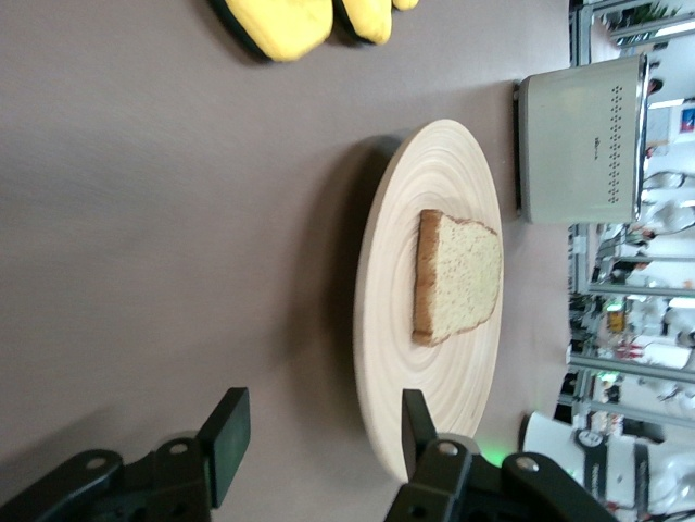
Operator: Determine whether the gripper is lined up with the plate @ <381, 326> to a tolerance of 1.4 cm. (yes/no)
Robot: no
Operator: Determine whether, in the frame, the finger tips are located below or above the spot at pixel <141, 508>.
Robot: above
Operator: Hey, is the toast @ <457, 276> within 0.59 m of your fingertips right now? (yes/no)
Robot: yes
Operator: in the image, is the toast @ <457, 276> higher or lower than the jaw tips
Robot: higher
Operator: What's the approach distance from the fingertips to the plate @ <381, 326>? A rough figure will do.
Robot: 6 in
